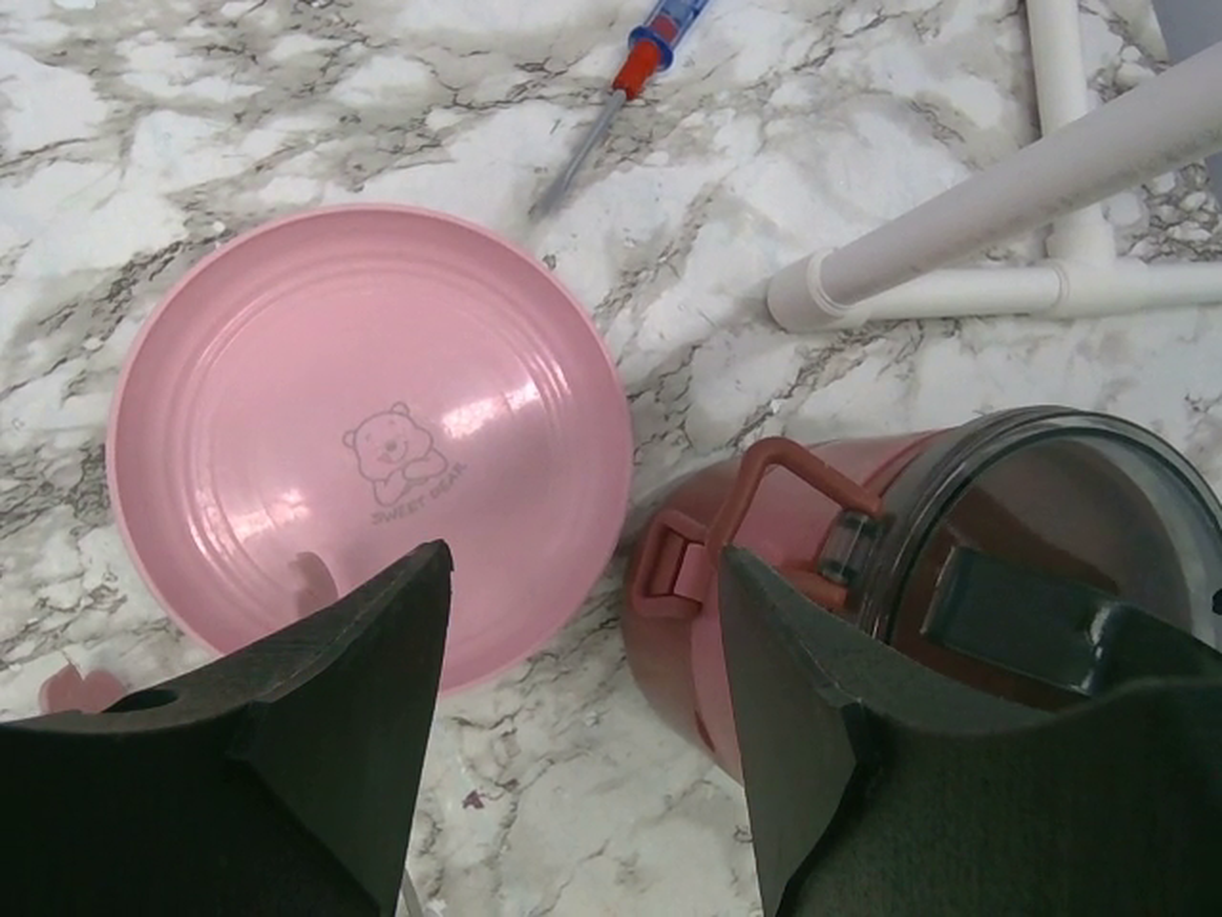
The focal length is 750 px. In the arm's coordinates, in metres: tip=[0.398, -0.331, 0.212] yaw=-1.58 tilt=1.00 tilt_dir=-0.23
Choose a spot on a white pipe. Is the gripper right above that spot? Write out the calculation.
White pipe: pixel (1159, 125)
Where the gripper would land: (458, 549)
Gap right in the picture ≈ 0.152 m
Gap up in the picture ≈ 0.112 m
Picture right, in the arm's axes = (cos(yaw), sin(yaw)) = (cos(-1.58), sin(-1.58)) = (-0.009, -1.000)
Picture up, in the arm's axes = (-sin(yaw), cos(yaw)) = (1.000, -0.009)
Move = gap right * picture right + gap up * picture up = 0.152 * (-0.009, -1.000) + 0.112 * (1.000, -0.009) = (0.111, -0.153) m
New position = tip + move = (0.398, -0.331) + (0.111, -0.153) = (0.509, -0.484) m
Distance to move = sqrt(0.111^2 + (-0.153)^2) = 0.189 m
Lined up (within 0.02 m)? 0.189 >= 0.02, so no
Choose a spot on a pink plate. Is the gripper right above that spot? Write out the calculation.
Pink plate: pixel (367, 383)
Where the gripper would land: (458, 549)
Gap right in the picture ≈ -0.041 m
Gap up in the picture ≈ 0.071 m
Picture right, in the arm's axes = (cos(yaw), sin(yaw)) = (cos(-1.58), sin(-1.58)) = (-0.009, -1.000)
Picture up, in the arm's axes = (-sin(yaw), cos(yaw)) = (1.000, -0.009)
Move = gap right * picture right + gap up * picture up = -0.041 * (-0.009, -1.000) + 0.071 * (1.000, -0.009) = (0.071, 0.040) m
New position = tip + move = (0.398, -0.331) + (0.071, 0.040) = (0.469, -0.291) m
Distance to move = sqrt(0.071^2 + 0.040^2) = 0.081 m
Lined up (within 0.02 m)? 0.081 >= 0.02, so no
